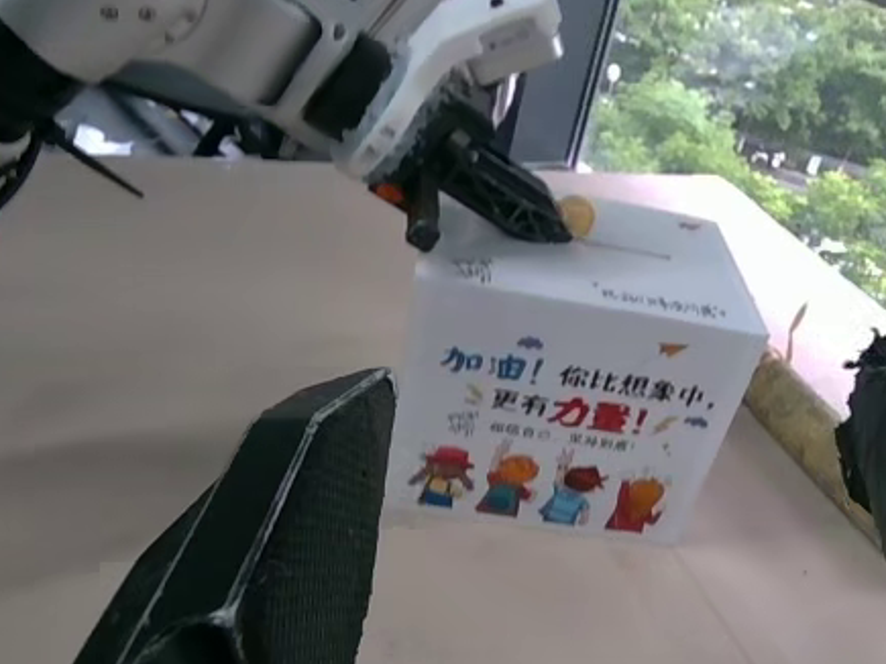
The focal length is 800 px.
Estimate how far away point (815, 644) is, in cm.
41.6
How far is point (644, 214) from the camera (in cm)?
46.0
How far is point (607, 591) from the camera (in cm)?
41.2
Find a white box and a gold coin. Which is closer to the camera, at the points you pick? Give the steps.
White box: pixel (571, 379), depth: about 39.0 cm
Gold coin: pixel (577, 210), depth: about 43.0 cm
Comparison: 39.0 < 43.0
Closer: white box
